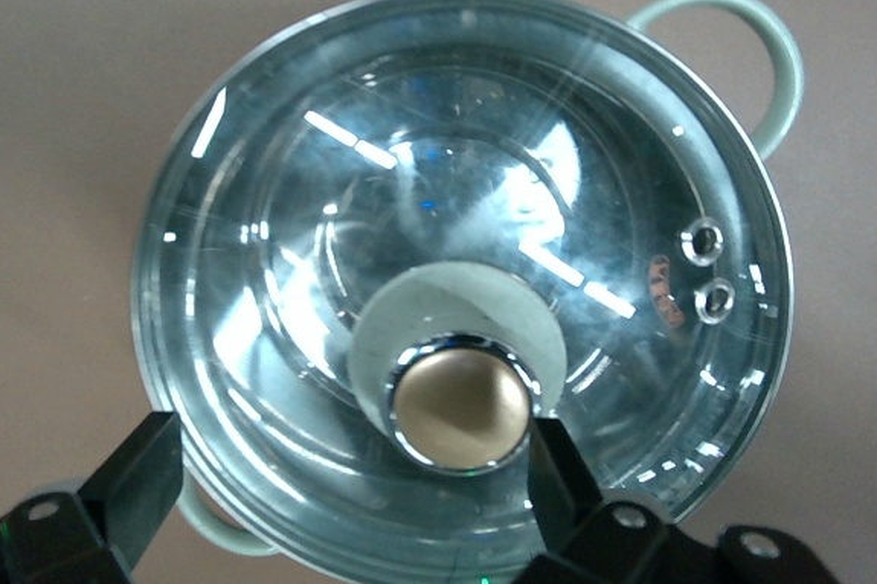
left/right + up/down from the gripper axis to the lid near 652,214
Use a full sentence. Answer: The in-plane displacement from the gripper axis to the lid near 652,214 amounts to 11.2 cm to the right and 6.0 cm up.
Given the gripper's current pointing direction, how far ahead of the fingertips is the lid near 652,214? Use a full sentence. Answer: Counting only the direction the gripper points, the lid near 652,214 is ahead of the jaw tips by 7.4 cm.
